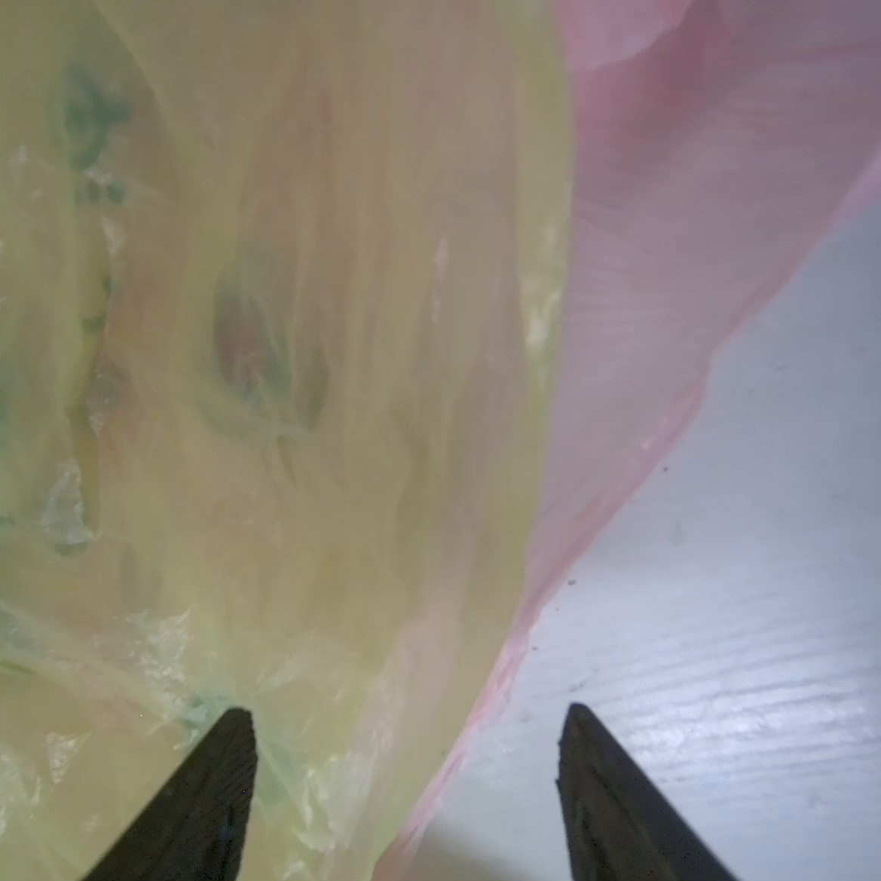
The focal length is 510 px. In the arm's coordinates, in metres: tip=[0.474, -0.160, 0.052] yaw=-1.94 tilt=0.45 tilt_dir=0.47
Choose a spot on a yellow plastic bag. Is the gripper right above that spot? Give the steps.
Yellow plastic bag: pixel (127, 271)
Where the gripper would land: (458, 629)
Error right in the picture ~ -0.079 m
Error up in the picture ~ 0.084 m
Picture right, in the arm's axes = (cos(yaw), sin(yaw)) = (cos(-1.94), sin(-1.94)) = (-0.361, -0.933)
Picture up, in the arm's axes = (-sin(yaw), cos(yaw)) = (0.933, -0.361)
Move = error right * picture right + error up * picture up = -0.079 * (-0.361, -0.933) + 0.084 * (0.933, -0.361) = (0.107, 0.043) m
Goal = tip + move = (0.474, -0.160) + (0.107, 0.043) = (0.581, -0.117) m
Length of the move = sqrt(0.107**2 + 0.043**2) = 0.115 m
Lined up (within 0.02 m)? 0.115 >= 0.02, so no
